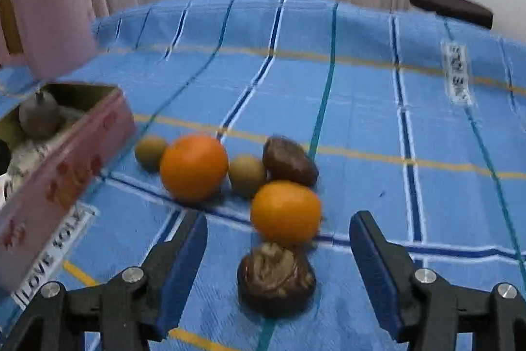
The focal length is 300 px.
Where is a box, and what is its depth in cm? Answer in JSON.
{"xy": [43, 202], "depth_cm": 16.1}
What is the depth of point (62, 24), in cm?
37.0
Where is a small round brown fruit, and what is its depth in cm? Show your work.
Pixel: (247, 173)
Edge pixels: (232, 189), (259, 159)
Size in pixels = √((259 − 232)² + (189 − 159)²) = 40 px
Real size ≈ 2.6 cm
Depth = focal length × real size / size in pixels = 300 × 2.6 / 40 = 19.5 cm
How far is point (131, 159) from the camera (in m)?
0.229
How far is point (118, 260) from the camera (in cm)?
15.4
